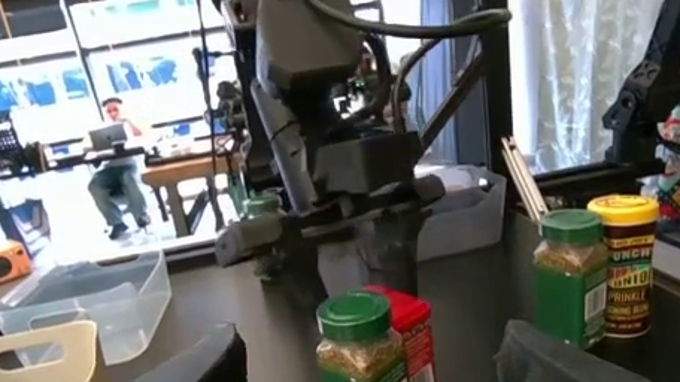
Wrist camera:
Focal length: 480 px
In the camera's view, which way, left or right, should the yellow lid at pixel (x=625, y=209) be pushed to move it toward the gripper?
left
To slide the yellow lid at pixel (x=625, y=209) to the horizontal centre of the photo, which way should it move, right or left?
left
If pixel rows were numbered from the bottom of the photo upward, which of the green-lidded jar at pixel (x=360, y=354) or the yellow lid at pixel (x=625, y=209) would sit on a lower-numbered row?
the green-lidded jar
